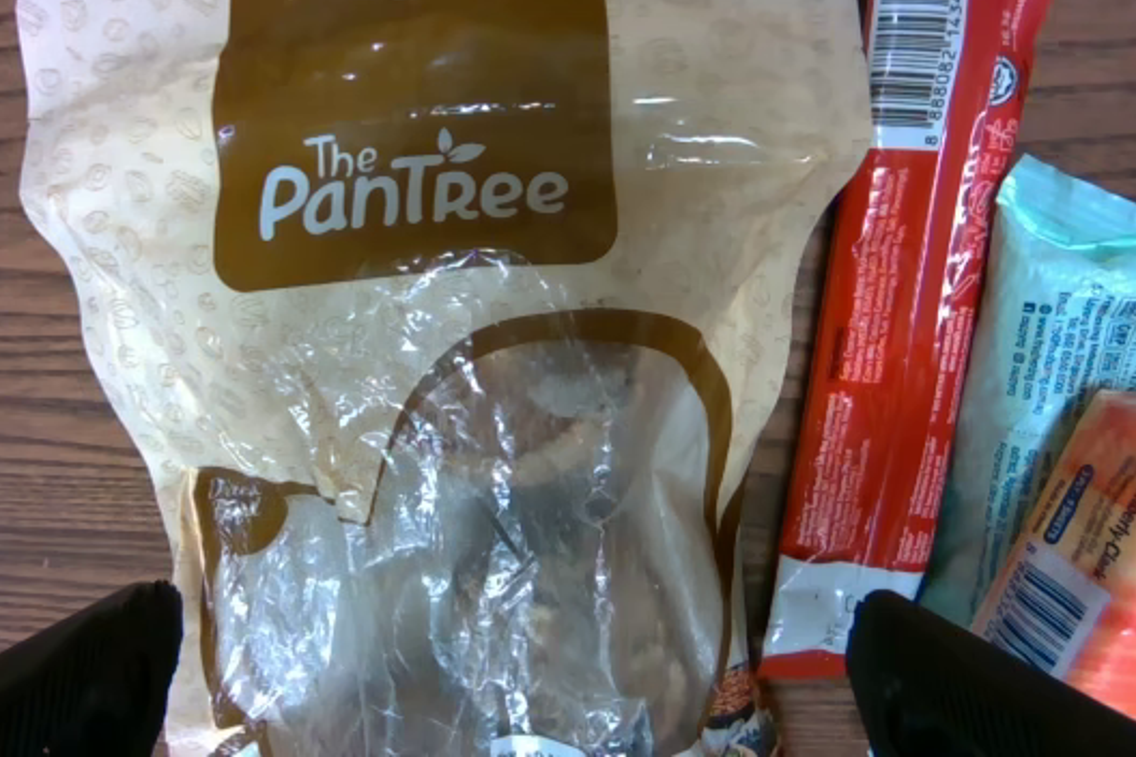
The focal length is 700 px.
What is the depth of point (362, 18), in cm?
11.9
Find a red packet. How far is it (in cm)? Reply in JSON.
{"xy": [891, 330], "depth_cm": 12.9}
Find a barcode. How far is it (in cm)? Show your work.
Location: (934, 50)
Edge pixels: (869, 61), (955, 67)
Apparent size = √((955 − 869)² + (67 − 61)²) = 86 px
True size ≈ 1.5 cm
Distance = focal length × true size / apparent size = 700 × 1.5 / 86 = 12.2 cm
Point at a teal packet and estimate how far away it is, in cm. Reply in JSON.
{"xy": [1033, 338], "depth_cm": 11.6}
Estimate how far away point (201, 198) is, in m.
0.121
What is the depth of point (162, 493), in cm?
15.0
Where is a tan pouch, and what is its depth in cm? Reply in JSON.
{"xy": [420, 306], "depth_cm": 11.8}
